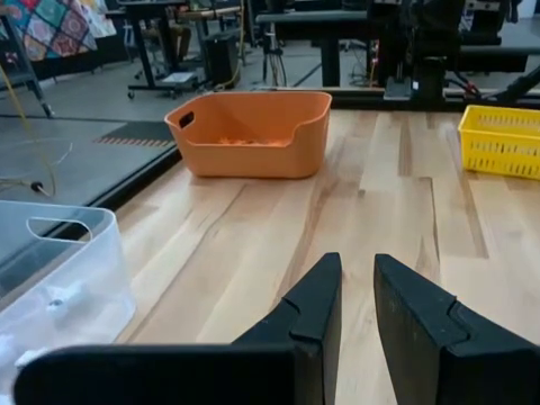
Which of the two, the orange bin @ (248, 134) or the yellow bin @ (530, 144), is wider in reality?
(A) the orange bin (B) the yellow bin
(A) the orange bin
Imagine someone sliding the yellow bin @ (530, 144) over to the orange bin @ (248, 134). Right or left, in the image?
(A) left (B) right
(A) left
